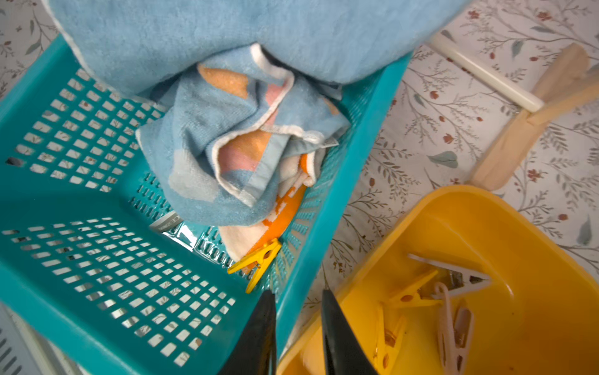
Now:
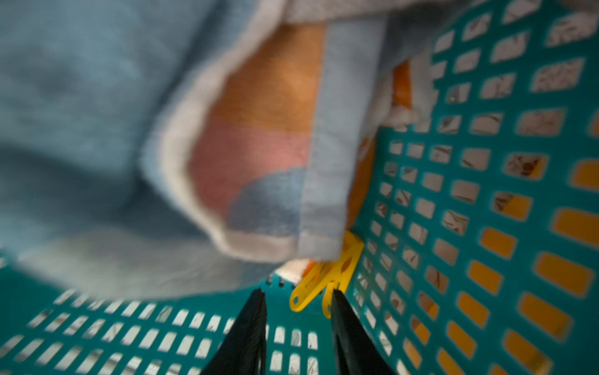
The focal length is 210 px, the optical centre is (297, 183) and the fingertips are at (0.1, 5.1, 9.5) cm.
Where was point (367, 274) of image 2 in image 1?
[279, 262]
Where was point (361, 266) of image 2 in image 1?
[277, 258]
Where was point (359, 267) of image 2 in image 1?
[275, 259]
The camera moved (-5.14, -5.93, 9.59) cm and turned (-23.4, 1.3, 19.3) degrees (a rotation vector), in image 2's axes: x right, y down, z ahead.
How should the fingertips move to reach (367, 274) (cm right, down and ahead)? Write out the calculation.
Same point in image 1: (279, 262)
Lens distortion: small
Corrected for the turn = (279, 262) rotated by (23.4, -1.3, -19.3) degrees = (287, 176)
Disparity in y = 176 − 274 = -98 px
Pixels from centre = 176 − 183 = -7 px
Depth = (focal length × move down − pixels from centre × move ahead) ÷ disparity = (210 × (-5.93) − (-7) × 9.59) ÷ (-98) = (-1245.3 − (-67.13)) ÷ (-98) = -1178.17 ÷ (-98) = 12.0 cm
Right of the camera ≈ 4.0 cm
Down from the camera ≈ 4.9 cm
From the fingertips = (right, down, depth) − fingertips = (4.0, 4.9, 12.0) − (0.1, 5.1, 9.5) = (3.9, -0.2, 2.5) cm
Between the fingers? no
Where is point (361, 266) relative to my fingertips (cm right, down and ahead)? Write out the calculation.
Same point in image 1: (277, 258)
Lens distortion: small
Corrected for the turn = (277, 258) rotated by (23.4, -1.3, -19.3) degrees = (284, 174)
Disparity in y = 174 − 266 = -92 px
Pixels from centre = 174 − 183 = -9 px
Depth = (focal length × move down − pixels from centre × move ahead) ÷ disparity = (210 × (-5.93) − (-9) × 9.59) ÷ (-92) = (-1245.3 − (-86.31)) ÷ (-92) = -1158.99 ÷ (-92) = 12.6 cm
Right of the camera ≈ 3.9 cm
Down from the camera ≈ 4.6 cm
From the fingertips = (right, down, depth) − fingertips = (3.9, 4.6, 12.6) − (0.1, 5.1, 9.5) = (3.8, -0.5, 3.1) cm
Between the fingers? no
